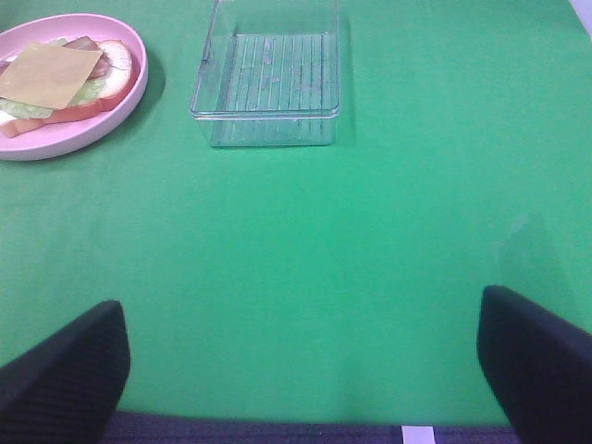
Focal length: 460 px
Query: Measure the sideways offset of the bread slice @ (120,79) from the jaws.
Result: Best guess: 16.9 centimeters to the left.
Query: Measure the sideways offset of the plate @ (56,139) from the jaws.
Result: Best guess: 22.4 centimeters to the left.
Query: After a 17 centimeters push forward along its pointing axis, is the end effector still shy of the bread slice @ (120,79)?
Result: Yep.
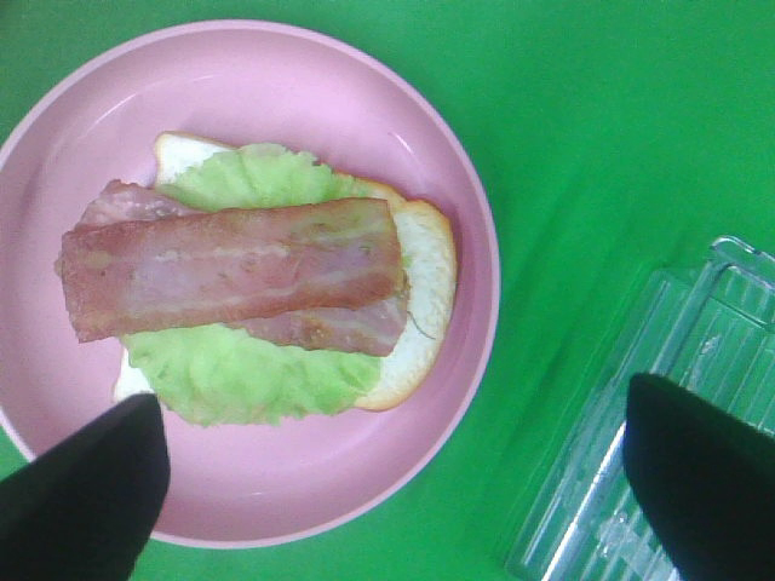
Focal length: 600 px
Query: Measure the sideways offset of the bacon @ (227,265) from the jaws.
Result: Best guess: 6.0 centimeters to the left.
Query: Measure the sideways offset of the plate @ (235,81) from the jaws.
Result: Best guess: 5.9 centimeters to the left.
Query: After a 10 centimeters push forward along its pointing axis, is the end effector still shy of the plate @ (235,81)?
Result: Yep.
